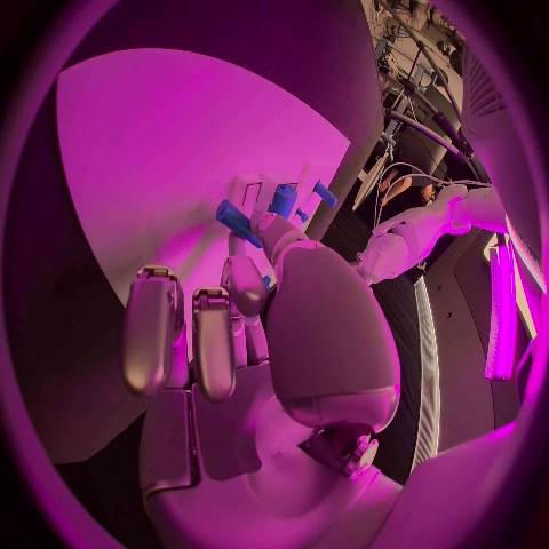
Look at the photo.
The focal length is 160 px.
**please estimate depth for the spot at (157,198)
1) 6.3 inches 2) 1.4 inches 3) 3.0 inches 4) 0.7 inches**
3

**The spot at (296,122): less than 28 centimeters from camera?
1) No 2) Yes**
2

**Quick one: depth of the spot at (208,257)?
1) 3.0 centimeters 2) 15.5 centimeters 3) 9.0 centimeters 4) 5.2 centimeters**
2

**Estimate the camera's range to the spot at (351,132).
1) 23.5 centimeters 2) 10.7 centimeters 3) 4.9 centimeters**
1

